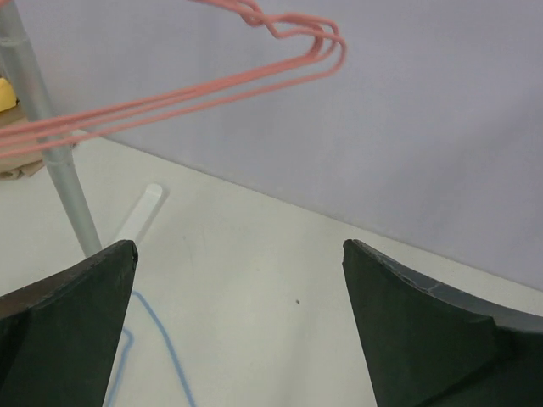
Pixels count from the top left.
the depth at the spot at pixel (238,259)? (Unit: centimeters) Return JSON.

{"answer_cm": 58.9}

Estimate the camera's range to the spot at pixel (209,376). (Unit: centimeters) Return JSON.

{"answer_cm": 47.1}

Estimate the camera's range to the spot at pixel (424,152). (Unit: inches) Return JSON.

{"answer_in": 21.1}

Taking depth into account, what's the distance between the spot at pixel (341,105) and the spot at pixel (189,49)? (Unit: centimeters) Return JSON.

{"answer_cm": 23.1}

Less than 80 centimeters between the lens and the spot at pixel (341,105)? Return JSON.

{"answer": true}

